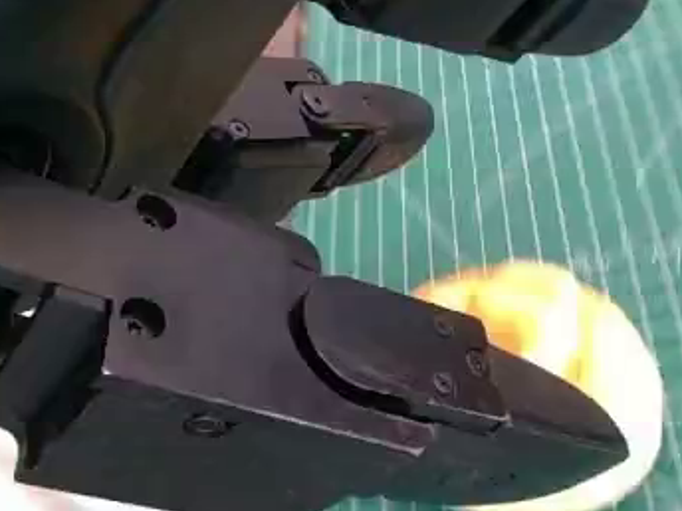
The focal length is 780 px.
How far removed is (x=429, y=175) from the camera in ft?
1.017

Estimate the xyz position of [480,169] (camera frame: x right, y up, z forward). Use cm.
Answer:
(5.4, 3.4, 30.3)

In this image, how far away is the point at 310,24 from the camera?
1.274ft

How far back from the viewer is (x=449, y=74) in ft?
1.102

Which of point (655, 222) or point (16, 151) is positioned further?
point (655, 222)

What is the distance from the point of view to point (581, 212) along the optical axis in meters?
0.276

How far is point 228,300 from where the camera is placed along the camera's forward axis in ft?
0.241

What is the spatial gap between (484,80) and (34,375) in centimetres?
28.5

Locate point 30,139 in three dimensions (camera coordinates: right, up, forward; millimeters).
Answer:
(-27, 10, 67)

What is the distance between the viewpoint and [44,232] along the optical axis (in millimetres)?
65

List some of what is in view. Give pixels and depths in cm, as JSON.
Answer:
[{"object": "bun", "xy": [571, 331], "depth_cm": 20.9}]

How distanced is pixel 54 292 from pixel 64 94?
1.7 cm

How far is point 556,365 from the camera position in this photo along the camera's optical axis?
0.203 meters

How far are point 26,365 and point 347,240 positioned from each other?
0.794ft

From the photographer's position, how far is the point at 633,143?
283 millimetres

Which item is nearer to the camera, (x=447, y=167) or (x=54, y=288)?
(x=54, y=288)

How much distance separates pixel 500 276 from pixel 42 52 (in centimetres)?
18.3
